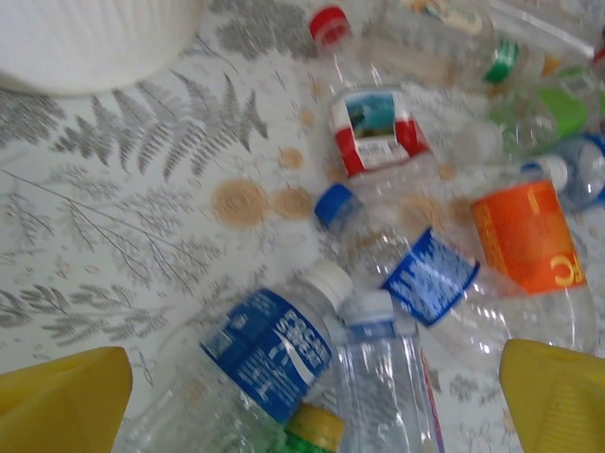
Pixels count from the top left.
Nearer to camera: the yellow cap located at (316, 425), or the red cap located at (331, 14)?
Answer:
The yellow cap
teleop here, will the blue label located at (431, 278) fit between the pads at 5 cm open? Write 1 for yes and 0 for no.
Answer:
1
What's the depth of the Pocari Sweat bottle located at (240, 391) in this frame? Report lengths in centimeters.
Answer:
~17.6 cm
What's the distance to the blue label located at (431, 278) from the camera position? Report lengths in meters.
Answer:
~0.222 m
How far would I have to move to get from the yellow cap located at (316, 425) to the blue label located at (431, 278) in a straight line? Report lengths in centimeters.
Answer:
~10.6 cm
